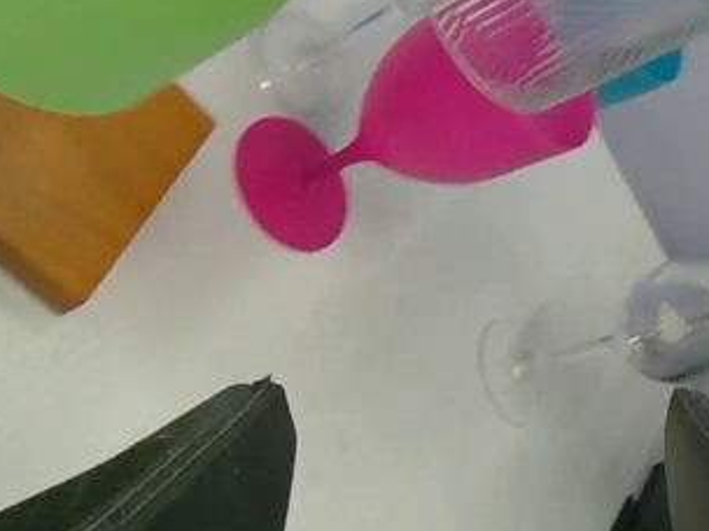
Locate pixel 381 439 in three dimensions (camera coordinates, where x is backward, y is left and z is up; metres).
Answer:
(-0.537, -0.015, -0.092)

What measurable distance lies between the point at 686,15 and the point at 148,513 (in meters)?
0.196

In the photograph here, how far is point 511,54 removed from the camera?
26.3 centimetres

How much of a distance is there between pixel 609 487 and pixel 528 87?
0.463 m

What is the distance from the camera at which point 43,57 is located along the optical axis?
0.738 feet

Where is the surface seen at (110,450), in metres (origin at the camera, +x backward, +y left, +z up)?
(-0.433, 0.098, -0.077)

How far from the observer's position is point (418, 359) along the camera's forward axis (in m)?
0.573

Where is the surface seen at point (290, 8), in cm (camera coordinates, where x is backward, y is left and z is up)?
(-58.6, 3.4, 14.5)

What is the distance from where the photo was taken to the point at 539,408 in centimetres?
63.9

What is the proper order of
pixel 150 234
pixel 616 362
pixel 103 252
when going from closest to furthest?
pixel 103 252
pixel 150 234
pixel 616 362

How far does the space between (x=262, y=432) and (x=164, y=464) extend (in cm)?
2.4

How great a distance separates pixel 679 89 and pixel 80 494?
2.497ft

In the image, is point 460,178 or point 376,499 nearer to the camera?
point 460,178

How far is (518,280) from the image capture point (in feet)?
2.172

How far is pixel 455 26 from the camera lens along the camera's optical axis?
0.869 ft

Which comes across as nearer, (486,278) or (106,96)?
(106,96)

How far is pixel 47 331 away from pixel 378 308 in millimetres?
192

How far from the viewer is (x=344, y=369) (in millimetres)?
534

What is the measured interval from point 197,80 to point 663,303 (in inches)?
10.60

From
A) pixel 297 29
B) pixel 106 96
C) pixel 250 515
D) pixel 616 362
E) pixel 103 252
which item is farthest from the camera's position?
pixel 616 362

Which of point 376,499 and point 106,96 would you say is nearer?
point 106,96

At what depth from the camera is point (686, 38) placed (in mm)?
251

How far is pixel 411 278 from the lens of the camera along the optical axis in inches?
23.19
